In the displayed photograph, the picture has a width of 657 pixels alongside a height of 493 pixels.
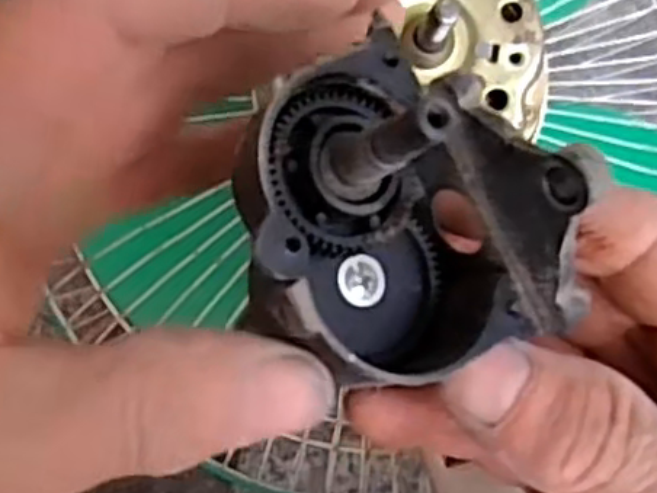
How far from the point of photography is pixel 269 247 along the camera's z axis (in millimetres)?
144

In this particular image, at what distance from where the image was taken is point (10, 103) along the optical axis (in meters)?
0.132

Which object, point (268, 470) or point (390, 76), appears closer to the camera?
point (390, 76)

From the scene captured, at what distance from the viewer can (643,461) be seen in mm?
157

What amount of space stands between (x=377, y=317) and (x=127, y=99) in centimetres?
6.1

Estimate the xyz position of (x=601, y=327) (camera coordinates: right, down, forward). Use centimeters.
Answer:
(5.7, 1.7, 19.5)

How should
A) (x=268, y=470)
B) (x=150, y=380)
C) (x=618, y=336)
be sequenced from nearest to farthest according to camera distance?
1. (x=150, y=380)
2. (x=618, y=336)
3. (x=268, y=470)

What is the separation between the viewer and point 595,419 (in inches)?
6.32

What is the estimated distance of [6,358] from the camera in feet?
0.443

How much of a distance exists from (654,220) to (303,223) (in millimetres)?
68

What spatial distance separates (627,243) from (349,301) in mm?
53

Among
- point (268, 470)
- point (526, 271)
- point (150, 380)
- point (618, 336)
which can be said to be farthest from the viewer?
point (268, 470)

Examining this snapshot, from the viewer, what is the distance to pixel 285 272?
144 millimetres

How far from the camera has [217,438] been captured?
0.143 meters

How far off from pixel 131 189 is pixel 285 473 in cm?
30.0

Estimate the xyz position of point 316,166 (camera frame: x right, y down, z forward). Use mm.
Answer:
(-2, -13, 150)

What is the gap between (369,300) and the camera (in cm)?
16.9

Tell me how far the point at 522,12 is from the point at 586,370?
0.151 metres

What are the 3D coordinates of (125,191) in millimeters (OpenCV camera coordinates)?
(-43, -12, 191)

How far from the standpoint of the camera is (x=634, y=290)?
0.180m

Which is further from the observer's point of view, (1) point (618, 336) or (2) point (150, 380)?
(1) point (618, 336)

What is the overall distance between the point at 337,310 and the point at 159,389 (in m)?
0.040

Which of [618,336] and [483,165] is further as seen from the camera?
[618,336]
